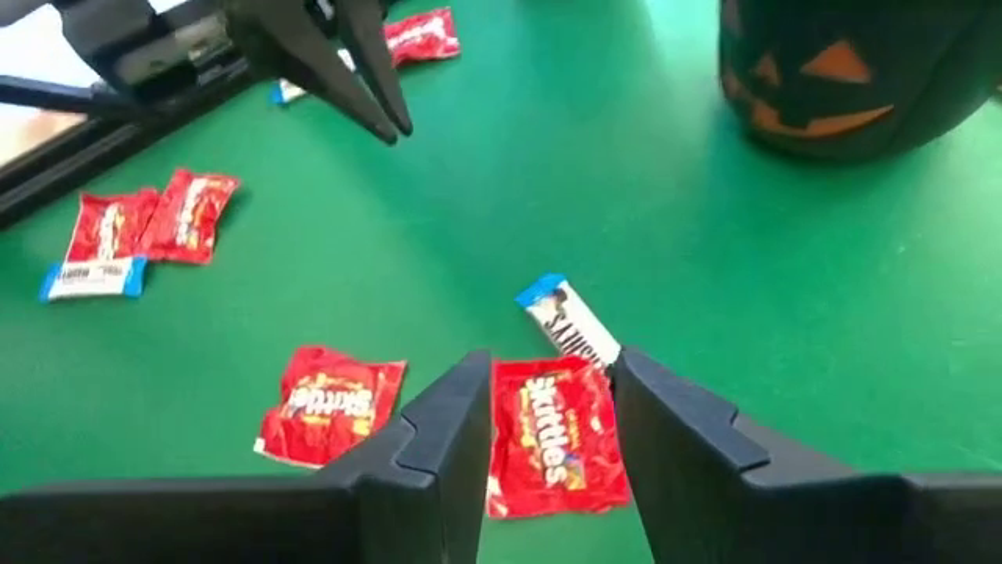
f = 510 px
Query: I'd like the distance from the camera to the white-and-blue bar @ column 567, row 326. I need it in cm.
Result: Depth: 29.7 centimetres.
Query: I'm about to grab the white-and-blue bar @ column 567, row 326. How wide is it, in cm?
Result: Around 3.0 centimetres, I'd say.
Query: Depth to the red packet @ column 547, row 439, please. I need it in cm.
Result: I'd estimate 26.0 centimetres.
